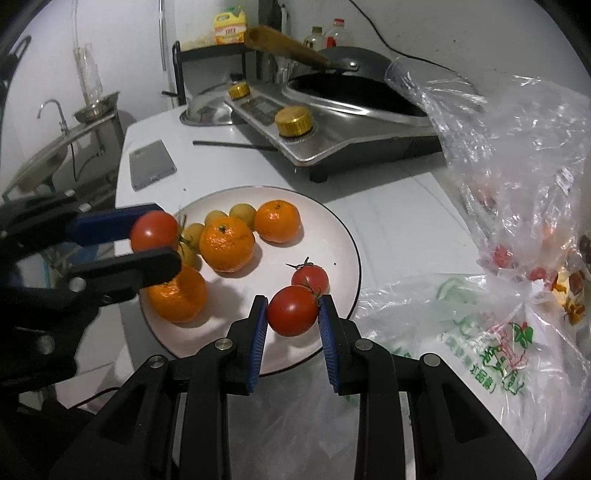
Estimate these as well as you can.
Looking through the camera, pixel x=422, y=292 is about 6.5 in away.
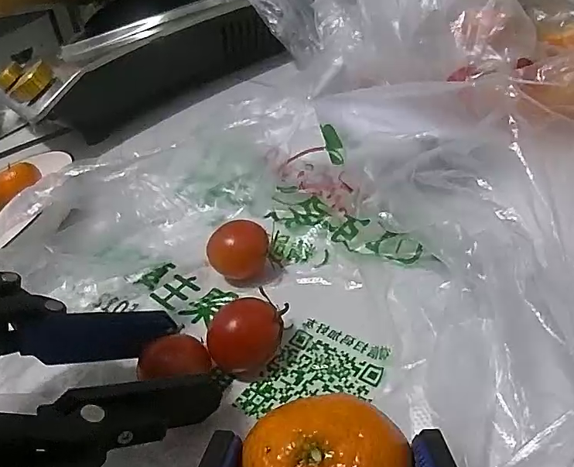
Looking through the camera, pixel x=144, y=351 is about 6.5 in away.
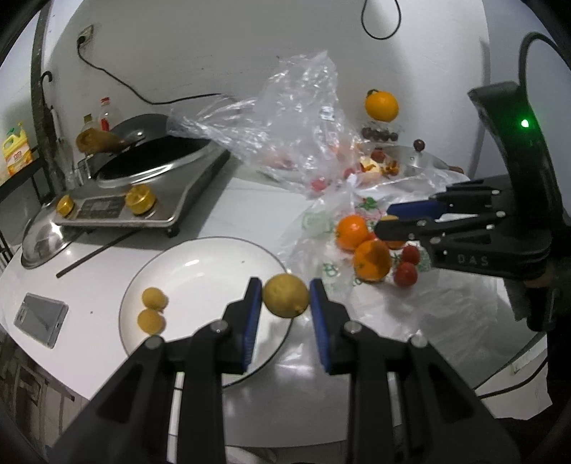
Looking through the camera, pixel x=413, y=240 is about 5.8 in away.
